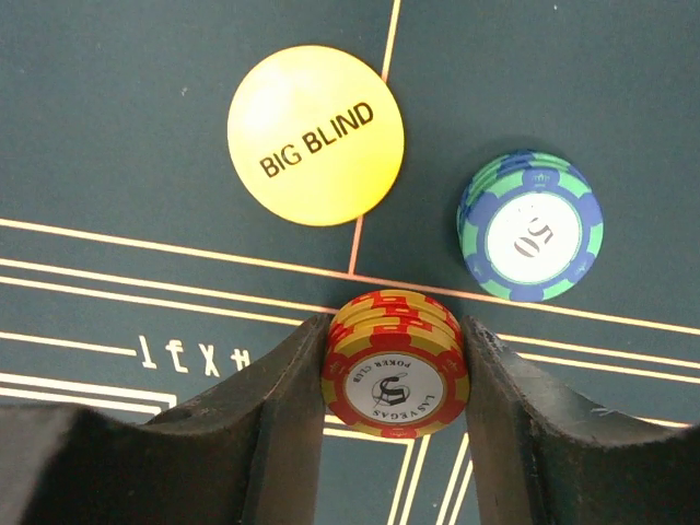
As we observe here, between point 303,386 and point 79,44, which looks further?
point 79,44

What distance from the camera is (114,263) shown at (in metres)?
0.153

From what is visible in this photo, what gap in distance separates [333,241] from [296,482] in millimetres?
71

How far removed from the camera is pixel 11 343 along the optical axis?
0.166m

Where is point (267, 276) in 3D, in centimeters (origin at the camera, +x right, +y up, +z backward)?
(-2.5, -0.4, -15.2)

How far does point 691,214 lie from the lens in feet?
0.444

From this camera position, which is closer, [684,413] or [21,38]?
[21,38]

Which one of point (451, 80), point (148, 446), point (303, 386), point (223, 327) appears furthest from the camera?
point (223, 327)

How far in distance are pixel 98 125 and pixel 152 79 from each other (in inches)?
0.80

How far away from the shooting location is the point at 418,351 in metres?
0.120

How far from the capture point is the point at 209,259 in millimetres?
150

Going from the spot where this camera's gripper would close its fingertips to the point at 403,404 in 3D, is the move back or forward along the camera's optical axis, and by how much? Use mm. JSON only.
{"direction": "back", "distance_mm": 20}

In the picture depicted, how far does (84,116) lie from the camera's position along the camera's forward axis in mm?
136

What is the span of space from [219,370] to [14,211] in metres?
0.076

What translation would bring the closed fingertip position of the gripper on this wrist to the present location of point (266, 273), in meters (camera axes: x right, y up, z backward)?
(-0.040, 0.025, -0.004)

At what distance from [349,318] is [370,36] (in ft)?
0.243

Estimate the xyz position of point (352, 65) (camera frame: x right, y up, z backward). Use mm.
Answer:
(1, 51, -123)

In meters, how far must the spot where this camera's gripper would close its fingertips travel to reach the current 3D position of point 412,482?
0.068

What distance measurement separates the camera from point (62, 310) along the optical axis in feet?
0.525

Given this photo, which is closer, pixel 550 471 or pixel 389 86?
pixel 550 471

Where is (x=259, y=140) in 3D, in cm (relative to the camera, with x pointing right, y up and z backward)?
(-2.4, 3.3, -13.2)

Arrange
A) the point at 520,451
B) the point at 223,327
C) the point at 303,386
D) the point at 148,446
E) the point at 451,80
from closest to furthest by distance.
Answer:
the point at 148,446, the point at 520,451, the point at 303,386, the point at 451,80, the point at 223,327

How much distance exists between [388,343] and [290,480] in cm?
4.0

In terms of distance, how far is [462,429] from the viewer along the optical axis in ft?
0.561

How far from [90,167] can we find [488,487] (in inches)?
5.35

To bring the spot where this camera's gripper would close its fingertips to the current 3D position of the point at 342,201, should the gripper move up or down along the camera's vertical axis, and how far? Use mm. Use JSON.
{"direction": "up", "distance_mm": 46}

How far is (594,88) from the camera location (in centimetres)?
12.4
